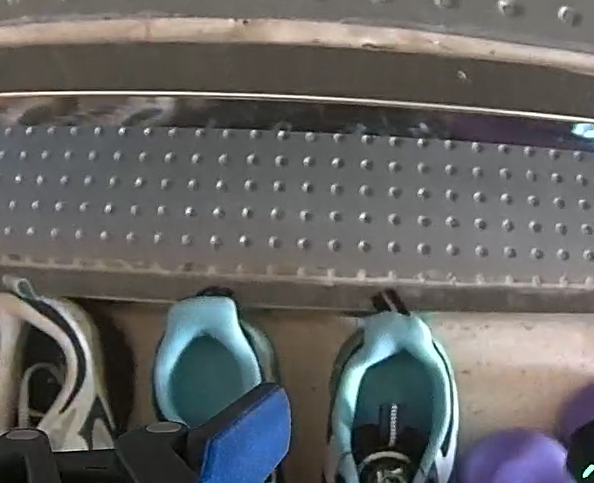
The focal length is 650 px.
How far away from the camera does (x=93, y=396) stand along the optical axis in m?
0.39

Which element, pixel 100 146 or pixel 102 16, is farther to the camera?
pixel 100 146

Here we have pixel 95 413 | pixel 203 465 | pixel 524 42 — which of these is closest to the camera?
pixel 203 465

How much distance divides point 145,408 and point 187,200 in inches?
5.70

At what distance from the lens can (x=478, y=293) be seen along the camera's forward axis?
419mm

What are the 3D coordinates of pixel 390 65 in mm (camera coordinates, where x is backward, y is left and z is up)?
(-175, -25, 49)

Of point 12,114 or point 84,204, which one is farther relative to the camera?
point 84,204

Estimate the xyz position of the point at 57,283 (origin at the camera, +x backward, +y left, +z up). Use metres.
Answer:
(-0.430, 0.167, -0.028)

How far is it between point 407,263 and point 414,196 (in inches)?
1.90

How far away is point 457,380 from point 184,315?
7.99 inches

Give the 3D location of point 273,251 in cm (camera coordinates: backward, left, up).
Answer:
(-43.1, 1.5, -0.6)

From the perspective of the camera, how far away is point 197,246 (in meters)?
0.43

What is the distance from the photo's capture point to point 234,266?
1.408ft

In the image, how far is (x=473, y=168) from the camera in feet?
1.46

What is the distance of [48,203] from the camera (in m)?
0.45

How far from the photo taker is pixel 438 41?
0.588ft

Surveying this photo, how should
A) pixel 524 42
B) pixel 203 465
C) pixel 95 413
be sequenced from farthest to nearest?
1. pixel 95 413
2. pixel 524 42
3. pixel 203 465

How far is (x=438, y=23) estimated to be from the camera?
0.594ft

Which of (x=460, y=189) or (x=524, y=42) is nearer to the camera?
(x=524, y=42)

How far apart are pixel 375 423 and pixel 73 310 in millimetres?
203

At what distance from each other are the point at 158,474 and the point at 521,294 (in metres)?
0.37

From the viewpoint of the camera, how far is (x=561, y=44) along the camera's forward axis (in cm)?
17.8

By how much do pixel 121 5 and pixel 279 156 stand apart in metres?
0.27
